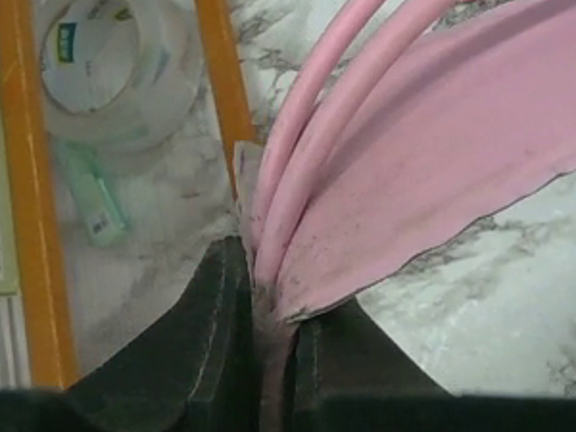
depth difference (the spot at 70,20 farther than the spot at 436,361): 7 cm
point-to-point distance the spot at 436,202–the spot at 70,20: 44 cm
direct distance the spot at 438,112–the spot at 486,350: 31 cm
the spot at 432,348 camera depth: 42 cm
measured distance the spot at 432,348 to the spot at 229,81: 20 cm
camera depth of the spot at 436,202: 10 cm
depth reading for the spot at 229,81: 46 cm
